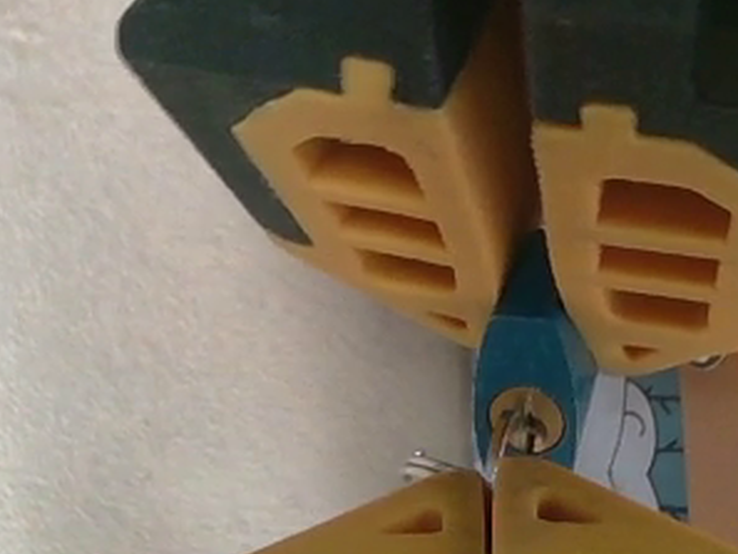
Looking through the camera, the spot at pixel 309,522 is about 0.166 metres away.
From the camera's viewpoint, the farther of the spot at pixel 448,408 and the key at pixel 513,435 is the spot at pixel 448,408.
In this image, the depth of the padlock at pixel 518,349 is roughly 0.097 metres.
The spot at pixel 401,26 appears at a camera distance of 0.061 metres.
